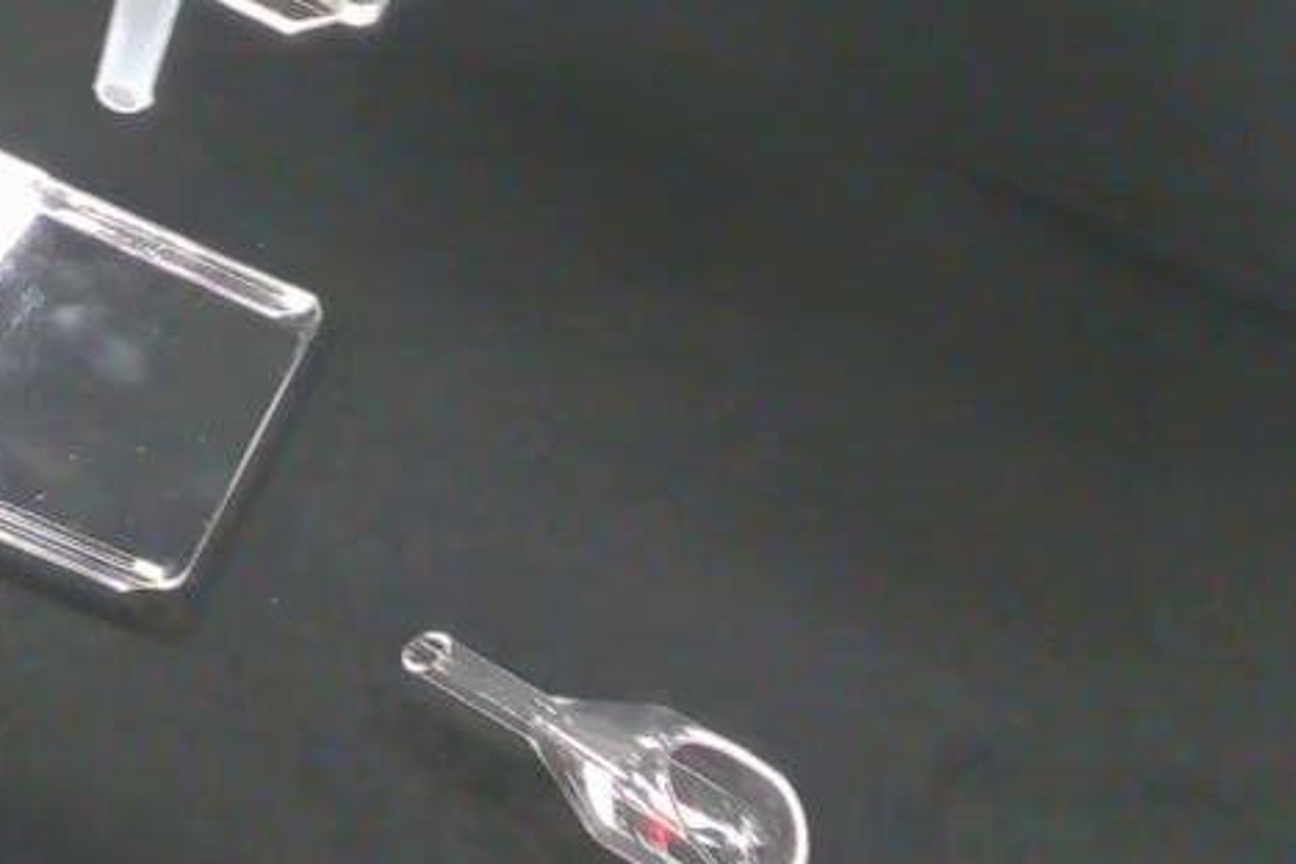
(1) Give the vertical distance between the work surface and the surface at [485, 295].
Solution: Approx. 0.0 cm.
